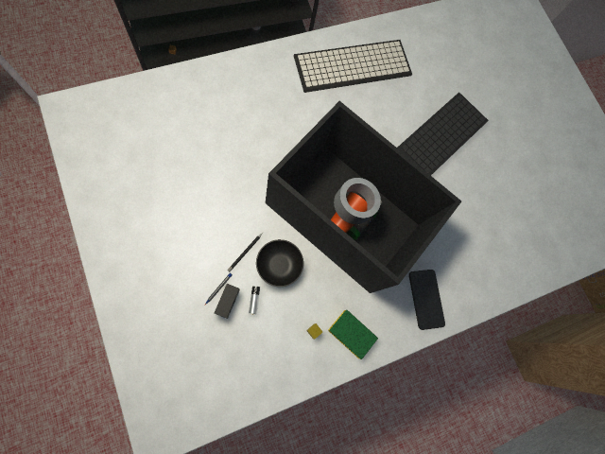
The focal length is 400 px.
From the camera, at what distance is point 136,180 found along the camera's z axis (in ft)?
3.546

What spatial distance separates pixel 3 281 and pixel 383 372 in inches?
69.46

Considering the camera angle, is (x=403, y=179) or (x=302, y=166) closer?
(x=403, y=179)

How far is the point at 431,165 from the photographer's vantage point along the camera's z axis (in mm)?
1187

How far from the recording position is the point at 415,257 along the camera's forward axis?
893 millimetres

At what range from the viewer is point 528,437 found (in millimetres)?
1828

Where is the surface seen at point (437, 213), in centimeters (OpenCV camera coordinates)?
(34.9, -3.6, 103.2)

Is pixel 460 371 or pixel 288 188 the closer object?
pixel 288 188

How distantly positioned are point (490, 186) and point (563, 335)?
95.7 cm

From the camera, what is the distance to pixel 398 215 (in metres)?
1.149

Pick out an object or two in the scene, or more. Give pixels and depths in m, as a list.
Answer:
- keyboard (352, 65): 1.239 m
- block (227, 301): 0.985 m
- bowl (280, 263): 1.069 m

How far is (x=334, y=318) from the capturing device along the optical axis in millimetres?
1055

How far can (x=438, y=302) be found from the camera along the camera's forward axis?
1093 millimetres

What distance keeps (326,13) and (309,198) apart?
1.693 m

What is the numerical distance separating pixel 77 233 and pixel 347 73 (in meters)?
0.894

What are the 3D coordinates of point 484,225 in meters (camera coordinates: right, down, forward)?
(0.538, -0.004, 1.178)

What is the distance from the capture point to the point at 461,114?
49.00 inches

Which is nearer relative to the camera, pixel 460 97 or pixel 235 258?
pixel 235 258
